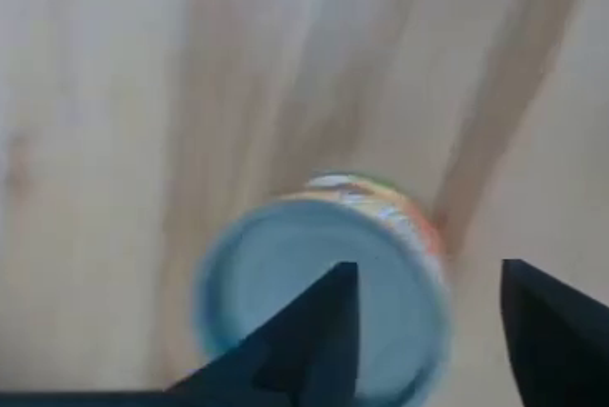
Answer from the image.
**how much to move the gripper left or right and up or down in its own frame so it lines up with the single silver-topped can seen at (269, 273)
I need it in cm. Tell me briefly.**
Go 4.5 centimeters to the left and 2.7 centimeters down.

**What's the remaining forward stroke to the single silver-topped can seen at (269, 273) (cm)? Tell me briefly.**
The single silver-topped can seen at (269, 273) is 5.5 centimeters ahead.

